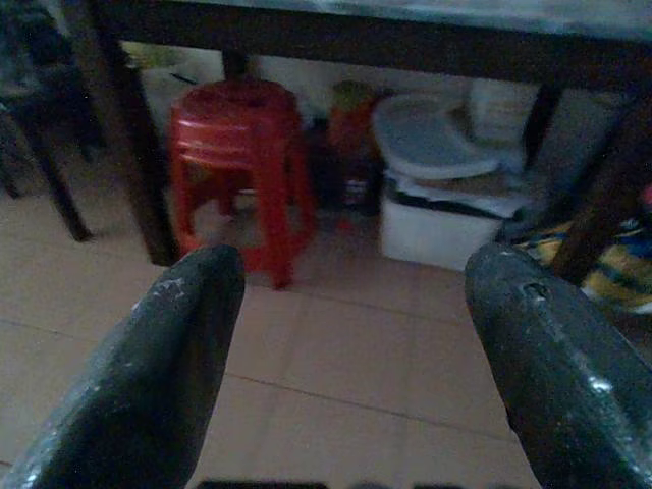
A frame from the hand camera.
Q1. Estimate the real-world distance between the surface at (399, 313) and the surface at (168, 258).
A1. 600 mm

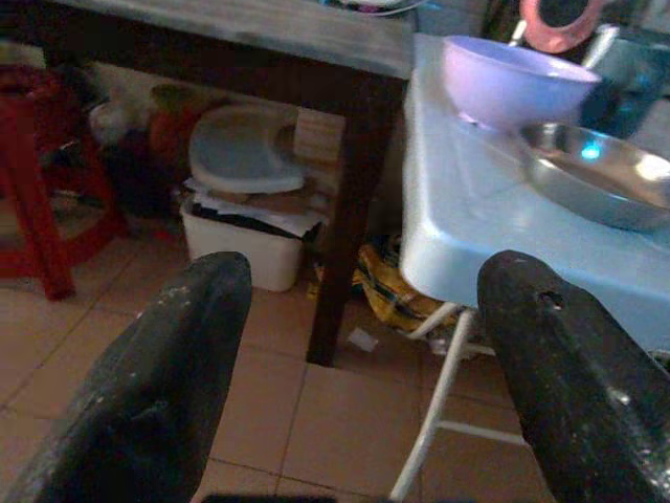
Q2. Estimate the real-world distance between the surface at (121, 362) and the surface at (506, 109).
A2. 376 mm

